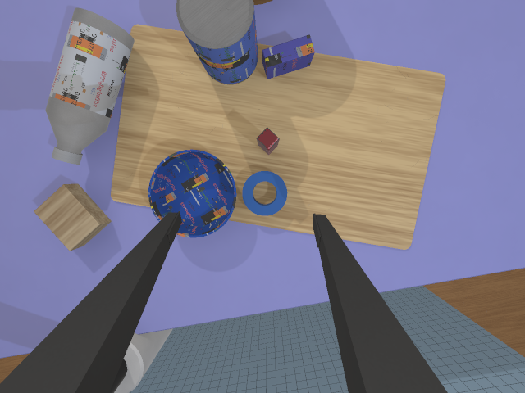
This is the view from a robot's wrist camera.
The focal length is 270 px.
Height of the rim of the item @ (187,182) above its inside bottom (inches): 1.4 inches
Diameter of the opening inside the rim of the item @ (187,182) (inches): 4.1 inches
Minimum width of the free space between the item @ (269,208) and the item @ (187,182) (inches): 0.3 inches
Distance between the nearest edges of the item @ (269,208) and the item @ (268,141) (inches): 0.9 inches
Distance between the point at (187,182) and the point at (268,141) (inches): 5.4 inches
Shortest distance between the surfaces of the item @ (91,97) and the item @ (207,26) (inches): 3.2 inches
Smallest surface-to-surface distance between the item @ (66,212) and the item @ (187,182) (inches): 3.1 inches
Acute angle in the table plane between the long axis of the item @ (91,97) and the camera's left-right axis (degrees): 70°
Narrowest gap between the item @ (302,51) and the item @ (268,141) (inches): 2.9 inches
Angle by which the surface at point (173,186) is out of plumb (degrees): 90°
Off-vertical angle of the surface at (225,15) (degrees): 90°
